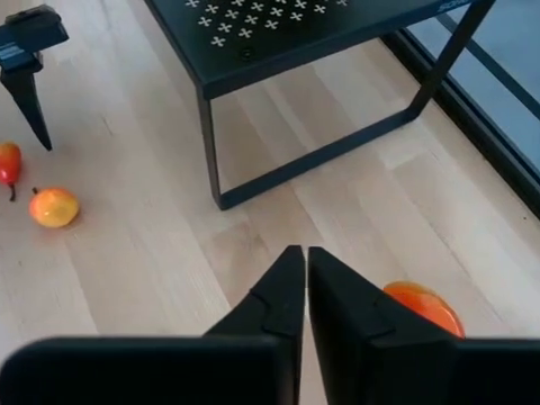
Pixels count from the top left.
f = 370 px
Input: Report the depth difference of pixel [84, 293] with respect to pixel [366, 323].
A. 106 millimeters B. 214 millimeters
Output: B
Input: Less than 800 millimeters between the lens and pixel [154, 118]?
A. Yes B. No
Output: A
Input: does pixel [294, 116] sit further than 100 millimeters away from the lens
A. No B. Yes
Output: B
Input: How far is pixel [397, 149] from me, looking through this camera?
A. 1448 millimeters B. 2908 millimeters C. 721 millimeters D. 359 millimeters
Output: D
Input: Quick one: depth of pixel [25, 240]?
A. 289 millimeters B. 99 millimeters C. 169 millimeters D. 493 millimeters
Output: A
